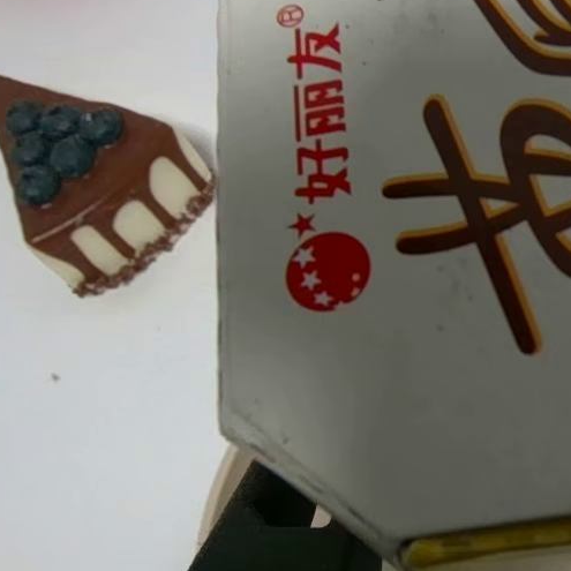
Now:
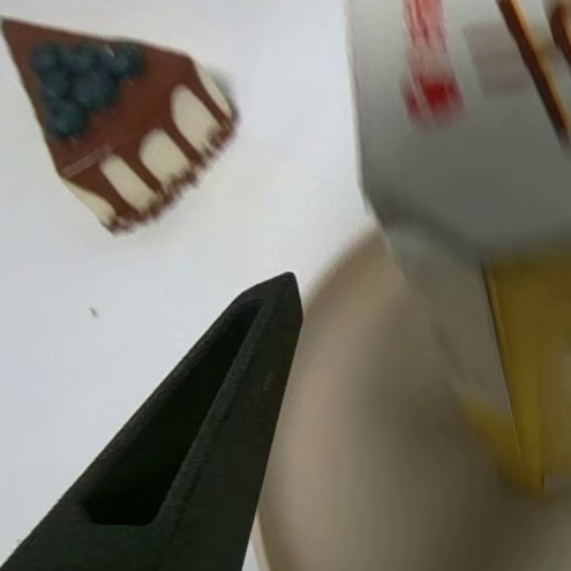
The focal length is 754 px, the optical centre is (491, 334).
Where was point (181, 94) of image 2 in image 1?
[161, 164]
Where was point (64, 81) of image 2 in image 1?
[39, 144]
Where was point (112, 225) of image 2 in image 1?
[80, 289]
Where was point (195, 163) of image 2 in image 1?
[171, 230]
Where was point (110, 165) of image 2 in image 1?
[81, 234]
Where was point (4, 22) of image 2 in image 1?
out of view
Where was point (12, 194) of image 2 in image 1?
out of view
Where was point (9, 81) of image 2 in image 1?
out of view
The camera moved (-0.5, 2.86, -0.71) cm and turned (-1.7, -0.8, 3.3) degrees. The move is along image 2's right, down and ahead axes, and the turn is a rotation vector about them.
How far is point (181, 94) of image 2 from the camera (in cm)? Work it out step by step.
In image 1: (161, 164)
Lens distortion: small
With the camera's turn undone = (161, 164) rotated by (1.7, 0.8, -3.3) degrees = (161, 161)
Disparity in y = 161 − 94 = 67 px
Pixels from centre = 161 − 334 = -173 px
Depth = (focal length × move down − pixels from centre × move ahead) / disparity = (754 × 2.86 − (-173) × (-0.71)) / 67 = (2156.44 − 122.83) / 67 = 2033.61 / 67 = 30.4 cm
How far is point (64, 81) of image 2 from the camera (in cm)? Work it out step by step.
In image 1: (39, 144)
Lens distortion: small
With the camera's turn undone = (39, 144) rotated by (1.7, 0.8, -3.3) degrees = (39, 148)
Disparity in y = 148 − 81 = 67 px
Pixels from centre = 148 − 334 = -186 px
Depth = (focal length × move down − pixels from centre × move ahead) / disparity = (754 × 2.86 − (-186) × (-0.71)) / 67 = (2156.44 − 132.06) / 67 = 2024.38 / 67 = 30.2 cm
